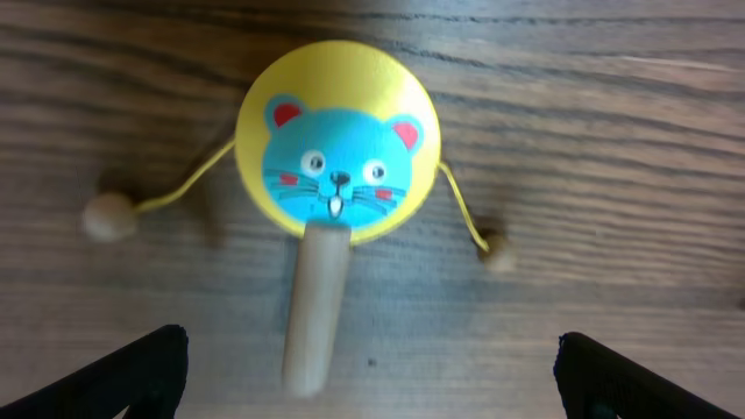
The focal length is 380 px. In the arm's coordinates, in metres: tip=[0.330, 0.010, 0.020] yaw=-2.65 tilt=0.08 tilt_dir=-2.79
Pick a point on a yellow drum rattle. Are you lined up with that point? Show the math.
Yellow drum rattle: at (338, 140)
Spot straight below the gripper: (363, 274)
Offset right in the image ≈ -0.006 m
Offset up in the image ≈ 0.048 m
Image right, in the arm's axes = (cos(yaw), sin(yaw)) = (cos(-2.65), sin(-2.65)) = (-0.882, -0.472)
Image up, in the arm's axes = (-sin(yaw), cos(yaw)) = (0.472, -0.882)
Move = offset right × image right + offset up × image up = -0.006 × (-0.882, -0.472) + 0.048 × (0.472, -0.882) = (0.028, -0.040) m
New position = tip + move = (0.330, 0.010) + (0.028, -0.040) = (0.358, -0.030) m
Length of the move = √(0.028² + (-0.040)²) = 0.049 m
Lined up (within 0.02 m)? 0.049 ≥ 0.02, so no
